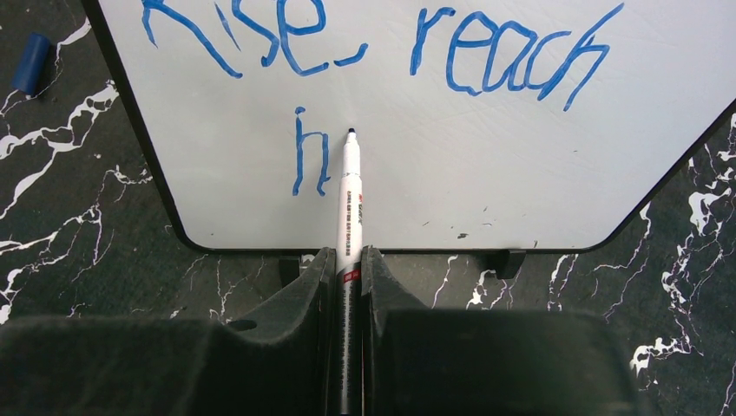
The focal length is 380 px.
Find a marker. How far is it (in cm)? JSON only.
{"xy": [345, 400], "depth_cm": 10.5}
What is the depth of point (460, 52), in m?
0.158
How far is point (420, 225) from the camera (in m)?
0.242
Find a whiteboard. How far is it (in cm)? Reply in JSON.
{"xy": [528, 107], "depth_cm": 18.1}
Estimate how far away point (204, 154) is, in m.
0.186
